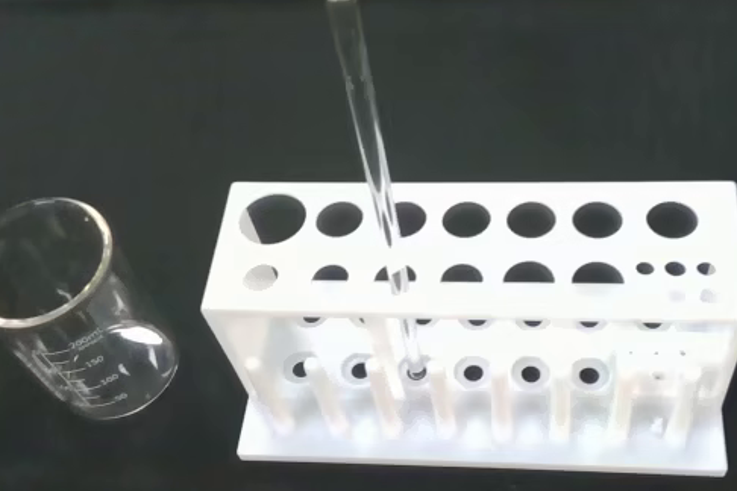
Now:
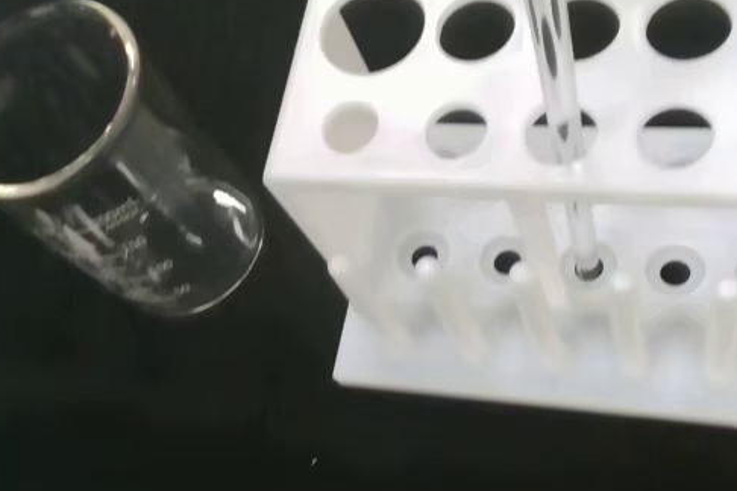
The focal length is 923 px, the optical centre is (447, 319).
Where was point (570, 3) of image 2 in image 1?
[397, 204]
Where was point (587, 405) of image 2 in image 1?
[419, 461]
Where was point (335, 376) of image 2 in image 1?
[239, 452]
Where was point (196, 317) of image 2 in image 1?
[126, 419]
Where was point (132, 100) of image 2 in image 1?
[107, 264]
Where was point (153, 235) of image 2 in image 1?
[109, 356]
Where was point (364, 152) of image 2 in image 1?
[269, 290]
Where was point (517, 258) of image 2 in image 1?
[368, 368]
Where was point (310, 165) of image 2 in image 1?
[232, 298]
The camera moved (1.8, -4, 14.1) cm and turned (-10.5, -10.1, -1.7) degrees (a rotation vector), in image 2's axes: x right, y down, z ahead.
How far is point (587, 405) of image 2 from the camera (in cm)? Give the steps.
Match in image 1: (419, 461)
Lens distortion: small
Corrected for the turn = (419, 461) rotated by (10.5, 10.1, 1.7) degrees = (581, 292)
Parallax in y = 292 - 405 = -113 px
Pixels from centre = 292 - 319 = -27 px
Depth = (focal length * move down - pixels from centre * move ahead) / parallax = (923 * (-4) - (-27) * 14.1) / (-113) = (-3692 - (-380.7)) / (-113) = -3311.3 / (-113) = 29.3 cm
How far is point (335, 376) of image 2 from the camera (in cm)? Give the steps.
Match in image 1: (239, 452)
Lens distortion: small
Corrected for the turn = (239, 452) rotated by (10.5, 10.1, 1.7) degrees = (405, 277)
Parallax in y = 277 - 376 = -99 px
Pixels from centre = 277 - 319 = -42 px
Depth = (focal length * move down - pixels from centre * move ahead) / parallax = (923 * (-4) - (-42) * 14.1) / (-99) = (-3692 - (-592.2)) / (-99) = -3099.8 / (-99) = 31.3 cm
